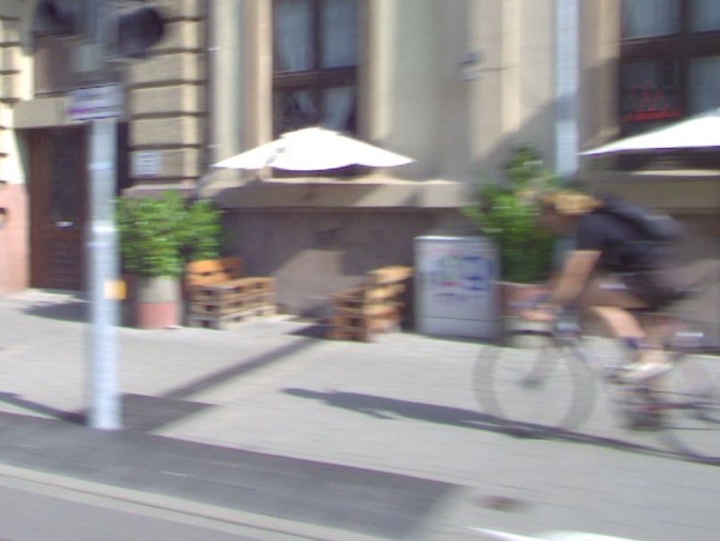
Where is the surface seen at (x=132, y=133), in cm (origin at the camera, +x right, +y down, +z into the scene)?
(-425, -245, 1581)

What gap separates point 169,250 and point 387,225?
2.63 meters

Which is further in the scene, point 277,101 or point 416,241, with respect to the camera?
point 277,101

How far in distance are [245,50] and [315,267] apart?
2864 millimetres

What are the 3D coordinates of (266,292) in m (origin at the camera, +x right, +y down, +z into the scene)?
(-1.19, 0.28, 10.96)

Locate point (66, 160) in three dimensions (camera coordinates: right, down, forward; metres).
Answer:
(-4.54, -1.61, 12.95)

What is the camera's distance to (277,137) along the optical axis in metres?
11.3

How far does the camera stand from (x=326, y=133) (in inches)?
417

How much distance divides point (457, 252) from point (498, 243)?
0.50m

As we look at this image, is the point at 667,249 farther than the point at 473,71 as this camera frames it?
No

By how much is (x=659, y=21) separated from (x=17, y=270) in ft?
30.8

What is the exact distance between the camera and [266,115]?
1117cm

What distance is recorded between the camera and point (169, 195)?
10.1 meters

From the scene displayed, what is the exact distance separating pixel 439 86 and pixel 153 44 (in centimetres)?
513

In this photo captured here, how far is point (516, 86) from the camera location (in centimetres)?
994

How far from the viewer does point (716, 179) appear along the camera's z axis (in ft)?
30.6

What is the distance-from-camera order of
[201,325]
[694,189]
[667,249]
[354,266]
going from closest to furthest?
[667,249]
[694,189]
[201,325]
[354,266]

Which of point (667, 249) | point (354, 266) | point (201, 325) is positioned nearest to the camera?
point (667, 249)

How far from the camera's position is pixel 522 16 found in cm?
986

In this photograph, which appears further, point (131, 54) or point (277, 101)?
point (277, 101)

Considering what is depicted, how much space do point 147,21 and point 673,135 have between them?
518cm

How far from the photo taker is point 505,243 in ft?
30.7

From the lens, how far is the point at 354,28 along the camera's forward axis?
36.0 ft
